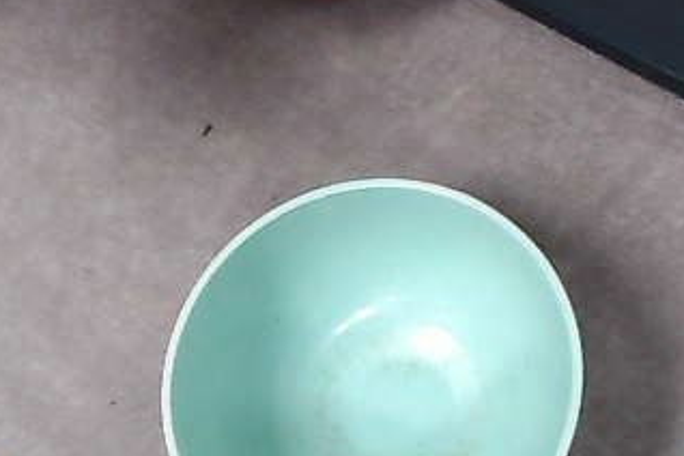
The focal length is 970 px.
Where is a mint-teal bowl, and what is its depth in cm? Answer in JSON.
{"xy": [373, 379], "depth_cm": 32.4}
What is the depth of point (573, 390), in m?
0.260
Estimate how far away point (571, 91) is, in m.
0.328
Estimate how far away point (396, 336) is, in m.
0.323
